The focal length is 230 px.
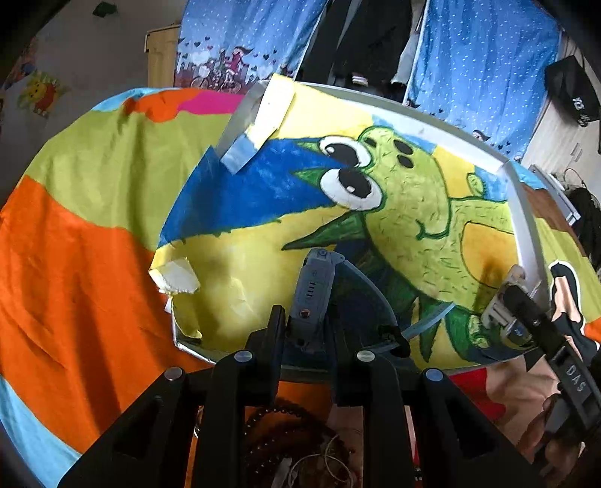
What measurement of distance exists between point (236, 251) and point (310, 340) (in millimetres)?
85

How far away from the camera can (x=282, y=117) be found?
7.73 inches

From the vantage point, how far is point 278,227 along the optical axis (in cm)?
16.9

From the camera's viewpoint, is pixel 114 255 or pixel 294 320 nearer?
pixel 294 320

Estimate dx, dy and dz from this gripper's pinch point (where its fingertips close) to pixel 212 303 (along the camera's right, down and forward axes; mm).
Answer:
(-55, -3, 2)

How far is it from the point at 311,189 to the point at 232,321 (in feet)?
0.39

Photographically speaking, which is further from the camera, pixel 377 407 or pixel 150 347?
pixel 150 347

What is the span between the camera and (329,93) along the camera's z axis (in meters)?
0.20

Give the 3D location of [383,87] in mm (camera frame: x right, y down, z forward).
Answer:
(368, -744, 794)

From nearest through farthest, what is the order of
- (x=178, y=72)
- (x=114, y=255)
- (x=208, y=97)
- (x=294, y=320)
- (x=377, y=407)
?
1. (x=377, y=407)
2. (x=294, y=320)
3. (x=114, y=255)
4. (x=208, y=97)
5. (x=178, y=72)

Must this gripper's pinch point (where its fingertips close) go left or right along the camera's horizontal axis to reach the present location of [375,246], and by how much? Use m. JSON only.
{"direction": "right", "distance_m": 0.057}

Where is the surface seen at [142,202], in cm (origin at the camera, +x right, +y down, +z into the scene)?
(-15.1, -4.8, 17.8)

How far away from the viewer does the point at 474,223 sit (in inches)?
7.60

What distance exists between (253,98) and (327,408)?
26.9 cm

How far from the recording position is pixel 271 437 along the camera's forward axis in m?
0.11

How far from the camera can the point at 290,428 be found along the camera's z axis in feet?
0.40

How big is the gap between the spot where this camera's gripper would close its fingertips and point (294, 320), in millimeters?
26

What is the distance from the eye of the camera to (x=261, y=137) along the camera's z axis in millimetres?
189

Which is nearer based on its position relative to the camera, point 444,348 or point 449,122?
point 444,348

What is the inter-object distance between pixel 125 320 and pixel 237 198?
0.407 feet

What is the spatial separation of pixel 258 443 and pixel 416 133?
1.081 feet

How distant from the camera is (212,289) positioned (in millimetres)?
135

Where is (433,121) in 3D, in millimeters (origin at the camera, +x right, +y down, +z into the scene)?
(158, -157, 210)

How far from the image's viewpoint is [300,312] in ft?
0.35

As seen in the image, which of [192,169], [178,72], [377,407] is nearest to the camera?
[377,407]

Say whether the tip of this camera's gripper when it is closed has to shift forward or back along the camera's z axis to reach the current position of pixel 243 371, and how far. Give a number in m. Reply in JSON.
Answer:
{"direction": "back", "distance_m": 0.062}

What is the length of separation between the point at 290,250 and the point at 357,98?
183mm
